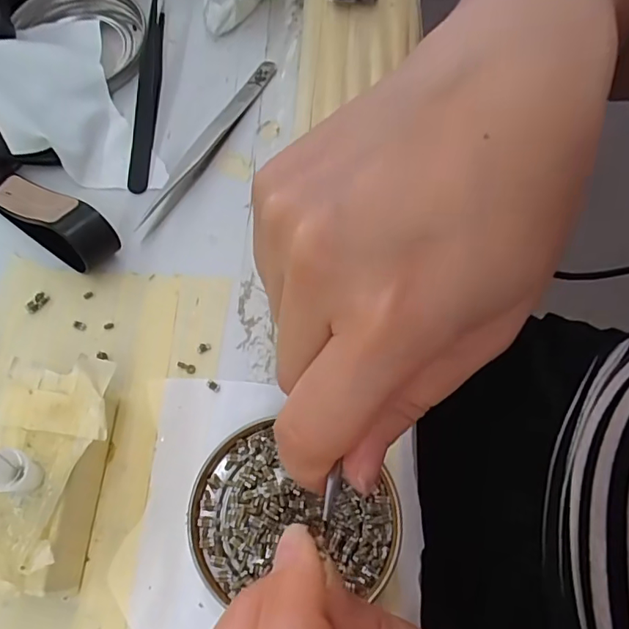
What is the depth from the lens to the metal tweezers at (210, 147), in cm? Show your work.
Edge pixels: (271, 60), (140, 234)
Actual span across the line of sight: about 11.3 cm
Span in pixels = sqrt((271 - 140)^2 + (234 - 60)^2) = 218 px
Focal length: about 520 px
Depth = focal length * actual span / span in pixels = 520 * 11.3 / 218 = 27.0 cm
